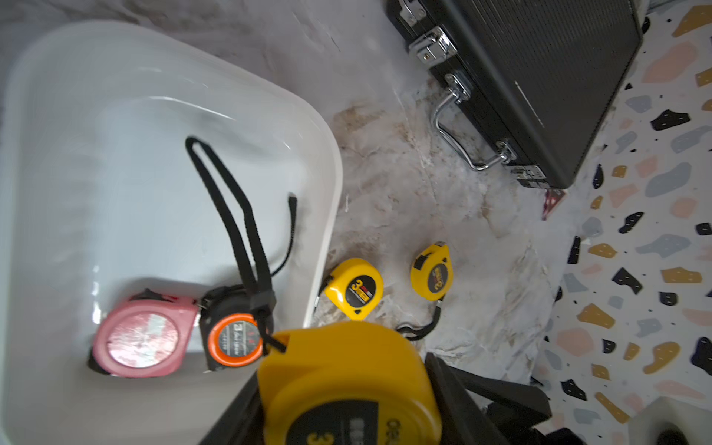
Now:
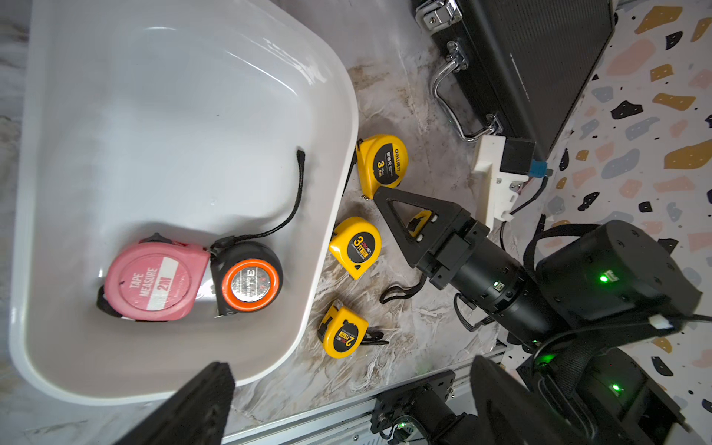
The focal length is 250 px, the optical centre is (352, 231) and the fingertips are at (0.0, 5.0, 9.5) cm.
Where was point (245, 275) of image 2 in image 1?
[232, 329]
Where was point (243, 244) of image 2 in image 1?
[233, 297]
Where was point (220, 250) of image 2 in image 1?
[211, 302]
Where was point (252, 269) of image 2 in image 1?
[239, 323]
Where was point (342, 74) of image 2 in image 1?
[323, 126]
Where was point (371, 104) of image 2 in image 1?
[366, 143]
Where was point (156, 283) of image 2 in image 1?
[144, 340]
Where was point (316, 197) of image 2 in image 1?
[307, 244]
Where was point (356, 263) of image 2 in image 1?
[355, 308]
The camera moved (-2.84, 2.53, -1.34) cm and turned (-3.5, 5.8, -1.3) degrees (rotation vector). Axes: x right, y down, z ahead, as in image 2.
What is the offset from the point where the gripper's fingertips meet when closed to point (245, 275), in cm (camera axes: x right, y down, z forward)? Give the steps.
In image 1: (232, 329)
Lens distortion: small
Corrected for the turn = (232, 329) rotated by (3.5, -5.8, 1.3) degrees = (200, 314)
Shift in x = 200 - 245 = -45 px
Pixels from centre = 200 - 352 = -152 px
Depth = (focal length × move right - pixels from centre × move ahead) / shift = (250 × (-2.84) - (-152) × (-1.34)) / (-45) = (-710 - 203.68) / (-45) = -913.68 / (-45) = 20.3 cm
Right of the camera ≈ -8.7 cm
Down from the camera ≈ 3.3 cm
From the fingertips = (right, down, depth) - fingertips = (-8.7, 3.3, 20.3) - (0.0, 5.0, 9.5) = (-8.7, -1.7, 10.8) cm
Between the fingers? no
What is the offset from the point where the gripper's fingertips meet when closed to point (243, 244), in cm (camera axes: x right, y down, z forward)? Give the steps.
In image 1: (233, 297)
Lens distortion: small
Corrected for the turn = (233, 297) rotated by (3.5, -5.8, 1.3) degrees = (201, 281)
Shift in x = 201 - 243 = -42 px
Pixels from centre = 201 - 352 = -151 px
Depth = (focal length × move right - pixels from centre × move ahead) / shift = (250 × (-2.84) - (-151) × (-1.34)) / (-42) = (-710 - 202.34) / (-42) = -912.34 / (-42) = 21.7 cm
Right of the camera = (x - centre x) × depth / focal length = (243 - 352) × 21.7 / 250 = -9.5 cm
Down from the camera = (y - centre y) × depth / focal length = (244 - 231) × 21.7 / 250 = 1.1 cm
From the fingertips = (right, down, depth) - fingertips = (-9.5, 1.1, 21.7) - (0.0, 5.0, 9.5) = (-9.5, -3.9, 12.2) cm
Between the fingers? no
